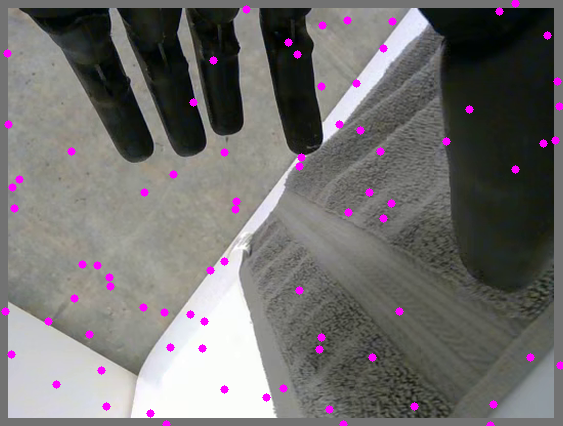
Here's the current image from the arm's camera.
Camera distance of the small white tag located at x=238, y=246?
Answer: 57.2 cm
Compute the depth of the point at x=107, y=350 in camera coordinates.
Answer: 58.1 cm
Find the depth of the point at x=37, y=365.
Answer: 46.2 cm
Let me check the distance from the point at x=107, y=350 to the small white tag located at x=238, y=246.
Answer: 24.5 cm
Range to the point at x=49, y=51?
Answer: 53.4 cm
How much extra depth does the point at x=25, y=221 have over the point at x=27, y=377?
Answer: 10.6 cm
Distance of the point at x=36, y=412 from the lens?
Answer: 40.3 cm
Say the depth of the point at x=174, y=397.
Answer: 39.0 cm
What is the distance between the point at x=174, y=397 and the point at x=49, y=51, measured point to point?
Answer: 46.3 cm
